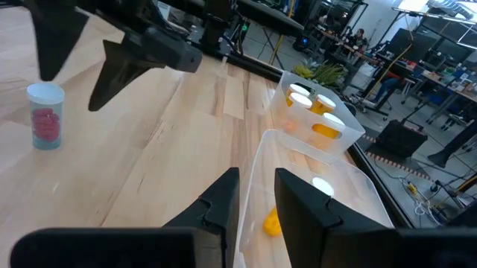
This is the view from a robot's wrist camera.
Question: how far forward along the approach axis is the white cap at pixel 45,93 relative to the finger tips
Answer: 0.116 m

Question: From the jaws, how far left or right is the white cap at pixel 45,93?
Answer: 0.180 m to the left

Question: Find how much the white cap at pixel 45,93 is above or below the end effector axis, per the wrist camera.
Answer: 0.016 m up

